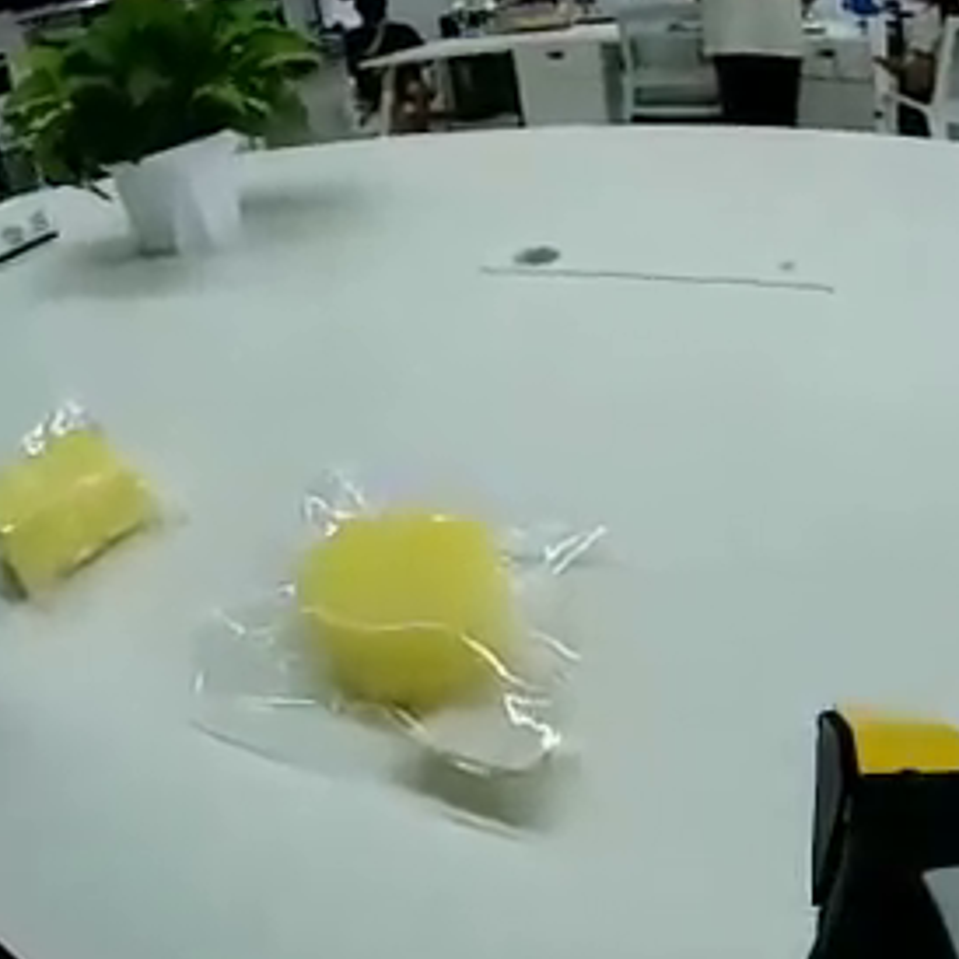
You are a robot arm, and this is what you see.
What gripper opening do I need for the yellow round silicone block seen at (x=400, y=593), in centimetres? Round it.
=> Approx. 8 centimetres
What's the depth to the yellow square silicone block seen at (x=68, y=502), in centimetres? Round it.
=> Approx. 36 centimetres
What's the range from the camera to the potted plant, in centimetres? Round it.
=> Approx. 69 centimetres
Using depth, how far is the yellow square silicone block seen at (x=68, y=502) from the yellow round silicone block seen at (x=400, y=593), in centimetres? Round it.
=> Approx. 19 centimetres
